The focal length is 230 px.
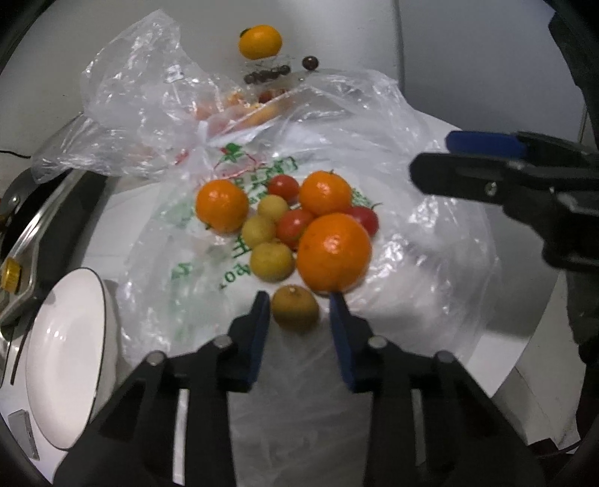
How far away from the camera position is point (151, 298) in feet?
0.473

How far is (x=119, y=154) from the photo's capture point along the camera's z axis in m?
0.259

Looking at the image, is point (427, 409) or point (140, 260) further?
point (140, 260)

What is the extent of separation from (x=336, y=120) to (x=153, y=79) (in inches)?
10.34

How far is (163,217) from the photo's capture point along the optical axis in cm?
19.9

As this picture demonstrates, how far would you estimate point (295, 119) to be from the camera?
0.217m

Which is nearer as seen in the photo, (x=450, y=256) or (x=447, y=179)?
(x=447, y=179)

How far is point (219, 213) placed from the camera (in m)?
0.161

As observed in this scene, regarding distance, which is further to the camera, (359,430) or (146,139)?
(146,139)

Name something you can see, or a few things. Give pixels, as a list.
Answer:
- white bowl (64,360)
- flattened clear plastic bag (412,240)

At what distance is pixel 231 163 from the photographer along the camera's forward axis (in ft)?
0.724

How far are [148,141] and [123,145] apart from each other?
58 mm

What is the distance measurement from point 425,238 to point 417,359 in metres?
0.105

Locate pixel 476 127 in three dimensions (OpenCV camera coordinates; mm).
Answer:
(414, -265, 361)

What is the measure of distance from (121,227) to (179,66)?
9.74 inches

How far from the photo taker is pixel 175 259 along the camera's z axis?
0.171m

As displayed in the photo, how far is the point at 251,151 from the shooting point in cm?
22.1

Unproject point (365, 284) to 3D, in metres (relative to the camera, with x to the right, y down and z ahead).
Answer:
(0.041, 0.026, 0.135)
